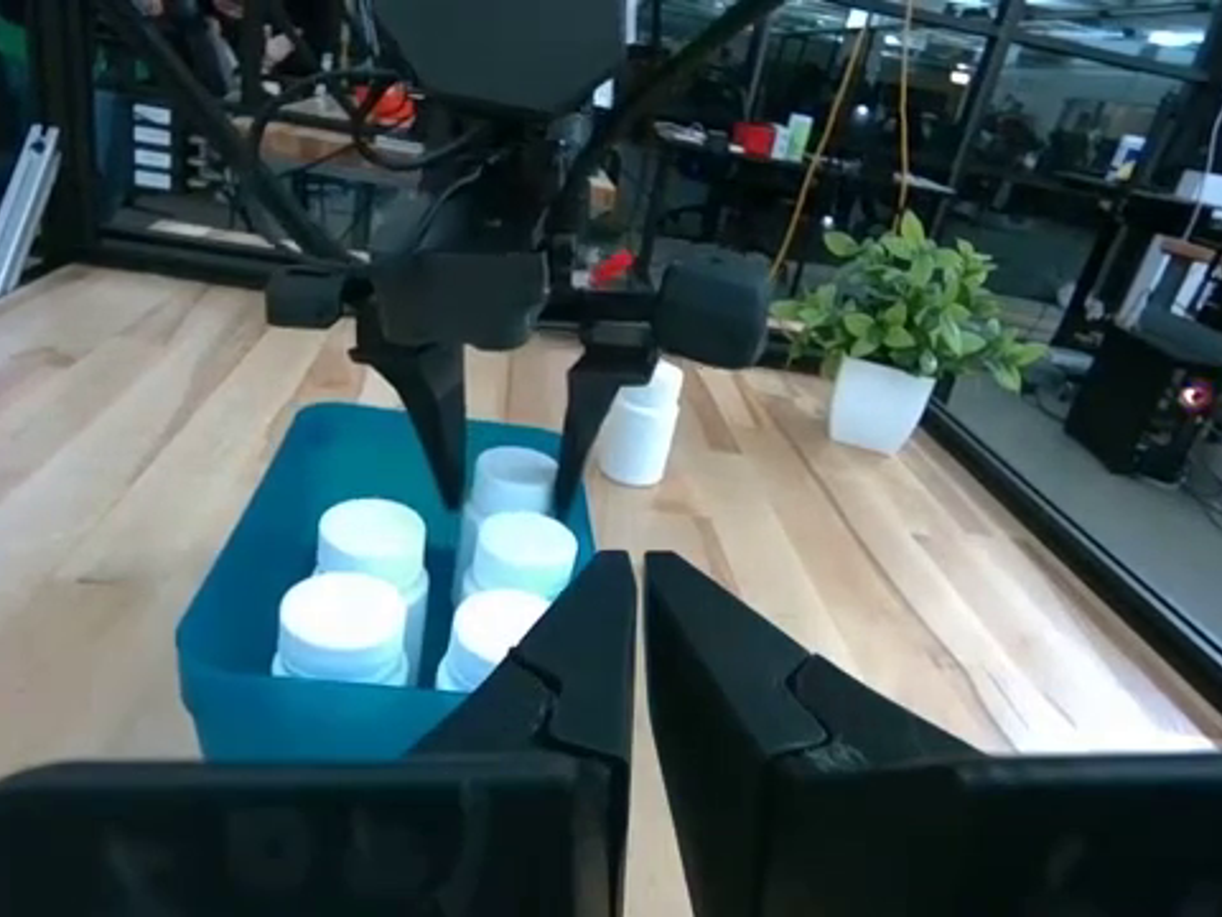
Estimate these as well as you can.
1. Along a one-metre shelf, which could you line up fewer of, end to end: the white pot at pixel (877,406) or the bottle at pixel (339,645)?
the white pot
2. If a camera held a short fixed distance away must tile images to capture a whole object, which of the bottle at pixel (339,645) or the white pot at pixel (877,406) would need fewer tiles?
the bottle
